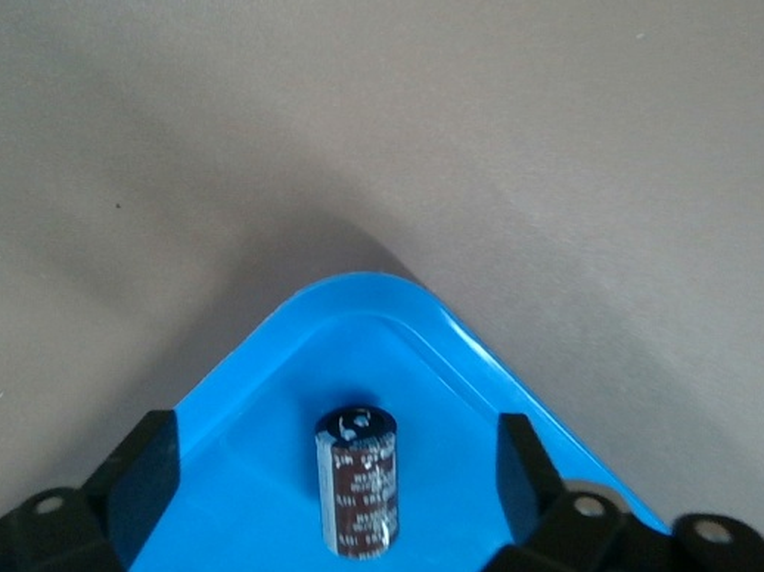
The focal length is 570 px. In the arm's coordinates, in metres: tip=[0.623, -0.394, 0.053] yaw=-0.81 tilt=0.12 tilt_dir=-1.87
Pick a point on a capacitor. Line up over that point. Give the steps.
Capacitor: pixel (357, 434)
Spot straight below the gripper: (337, 365)
Gap right in the picture ~ 0.006 m
Gap up in the picture ~ -0.018 m
Picture right, in the arm's axes = (cos(yaw), sin(yaw)) = (cos(-0.81), sin(-0.81)) = (0.689, -0.724)
Picture up, in the arm's axes = (-sin(yaw), cos(yaw)) = (0.724, 0.689)
Move = gap right * picture right + gap up * picture up = 0.006 * (0.689, -0.724) + (-0.018) * (0.724, 0.689) = (-0.009, -0.017) m
Goal = tip + move = (0.623, -0.394) + (-0.009, -0.017) = (0.614, -0.411) m
Length of the move = sqrt((-0.009)**2 + (-0.017)**2) = 0.019 m
Lined up before the move (within 0.02 m)? 0.019 < 0.02, so yes
